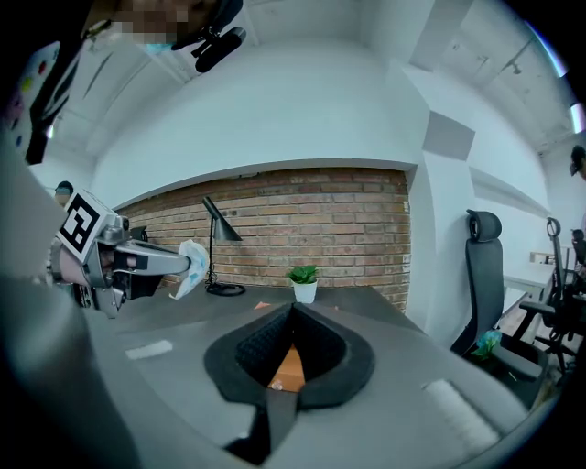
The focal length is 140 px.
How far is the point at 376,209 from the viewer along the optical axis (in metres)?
0.72

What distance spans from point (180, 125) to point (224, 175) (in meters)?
0.71

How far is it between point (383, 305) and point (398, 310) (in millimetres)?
72

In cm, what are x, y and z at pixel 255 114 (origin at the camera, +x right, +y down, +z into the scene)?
(-21.9, -72.7, 67.3)

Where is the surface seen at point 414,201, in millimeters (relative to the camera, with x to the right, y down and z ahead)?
(710, -188, 638)

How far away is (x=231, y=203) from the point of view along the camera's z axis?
0.83 m

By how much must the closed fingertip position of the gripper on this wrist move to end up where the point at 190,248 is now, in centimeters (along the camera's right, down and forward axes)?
(-15.0, -2.9, 8.0)

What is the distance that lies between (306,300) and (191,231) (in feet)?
2.95

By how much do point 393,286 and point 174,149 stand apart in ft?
5.82

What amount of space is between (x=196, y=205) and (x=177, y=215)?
222 mm

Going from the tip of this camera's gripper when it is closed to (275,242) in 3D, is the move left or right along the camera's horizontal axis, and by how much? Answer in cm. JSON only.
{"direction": "left", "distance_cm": 9.0}

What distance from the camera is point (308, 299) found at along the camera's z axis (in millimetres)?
560

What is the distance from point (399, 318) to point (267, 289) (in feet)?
2.08

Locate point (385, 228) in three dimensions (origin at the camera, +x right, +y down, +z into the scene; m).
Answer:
(0.542, -0.028, 0.709)

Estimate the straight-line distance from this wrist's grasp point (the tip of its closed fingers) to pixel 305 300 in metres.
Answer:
0.52

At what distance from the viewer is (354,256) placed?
0.73 metres

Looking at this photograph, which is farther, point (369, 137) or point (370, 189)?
point (370, 189)

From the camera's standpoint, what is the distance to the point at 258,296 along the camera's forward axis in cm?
65.3

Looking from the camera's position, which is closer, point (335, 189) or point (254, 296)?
point (254, 296)

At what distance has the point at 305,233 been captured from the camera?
2.519 ft

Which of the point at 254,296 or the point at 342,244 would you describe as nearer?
the point at 254,296

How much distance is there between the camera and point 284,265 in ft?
2.56

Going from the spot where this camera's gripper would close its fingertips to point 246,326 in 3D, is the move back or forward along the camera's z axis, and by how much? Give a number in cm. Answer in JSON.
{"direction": "back", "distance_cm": 4.0}

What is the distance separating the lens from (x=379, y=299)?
545 millimetres

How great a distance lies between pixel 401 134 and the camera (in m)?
0.57
